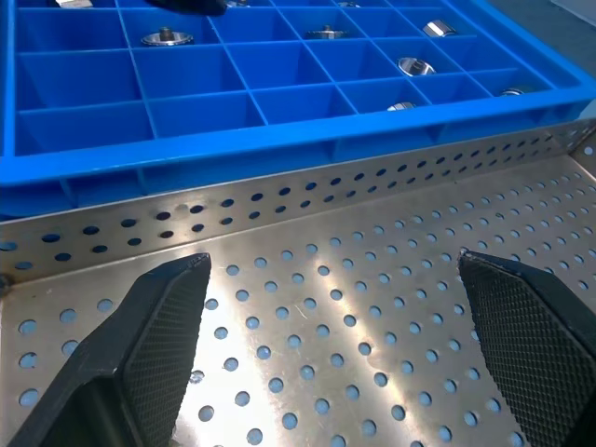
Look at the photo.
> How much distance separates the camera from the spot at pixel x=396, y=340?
19.2 centimeters.
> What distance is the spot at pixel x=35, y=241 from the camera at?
15.9 centimeters.
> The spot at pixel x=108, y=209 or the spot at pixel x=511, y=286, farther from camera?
The spot at pixel x=108, y=209.
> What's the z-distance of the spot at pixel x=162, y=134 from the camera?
21.9 centimeters.
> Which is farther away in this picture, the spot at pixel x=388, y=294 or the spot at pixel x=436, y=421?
The spot at pixel x=388, y=294.
